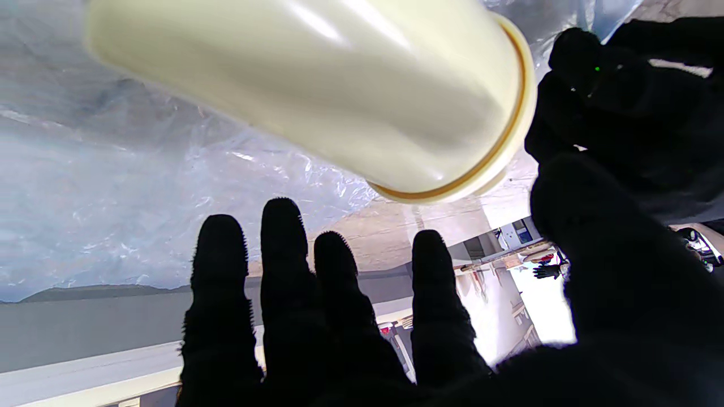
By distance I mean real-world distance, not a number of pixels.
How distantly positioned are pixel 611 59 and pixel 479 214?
45.5 cm

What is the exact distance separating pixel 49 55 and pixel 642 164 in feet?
0.87

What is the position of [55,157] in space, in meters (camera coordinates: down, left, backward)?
(-0.025, 0.171, -0.171)

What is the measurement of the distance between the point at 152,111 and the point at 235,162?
6.5 cm

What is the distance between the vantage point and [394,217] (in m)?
0.44

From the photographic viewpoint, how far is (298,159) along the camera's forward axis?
0.24 metres

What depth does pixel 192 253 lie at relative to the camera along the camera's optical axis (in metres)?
0.35

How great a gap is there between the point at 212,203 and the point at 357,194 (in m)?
0.14

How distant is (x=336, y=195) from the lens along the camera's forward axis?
319mm

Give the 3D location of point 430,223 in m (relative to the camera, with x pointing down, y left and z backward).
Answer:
(0.034, -0.119, -0.527)

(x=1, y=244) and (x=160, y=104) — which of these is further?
(x=1, y=244)

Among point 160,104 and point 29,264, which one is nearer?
point 160,104

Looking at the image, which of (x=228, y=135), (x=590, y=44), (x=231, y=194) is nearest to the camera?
(x=590, y=44)

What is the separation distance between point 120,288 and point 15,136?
0.29 metres

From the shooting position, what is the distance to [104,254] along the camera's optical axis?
294 millimetres

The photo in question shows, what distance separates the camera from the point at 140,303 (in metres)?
0.39

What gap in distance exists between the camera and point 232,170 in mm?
229

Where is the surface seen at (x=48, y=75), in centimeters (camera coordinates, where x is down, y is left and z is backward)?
(-5.4, 13.2, -12.9)

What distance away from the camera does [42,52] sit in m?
0.12

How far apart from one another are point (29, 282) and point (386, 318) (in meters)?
0.64

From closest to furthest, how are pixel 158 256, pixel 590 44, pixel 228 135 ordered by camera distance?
pixel 590 44, pixel 228 135, pixel 158 256

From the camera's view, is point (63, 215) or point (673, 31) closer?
point (673, 31)

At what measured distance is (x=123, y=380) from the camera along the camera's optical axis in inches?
13.32
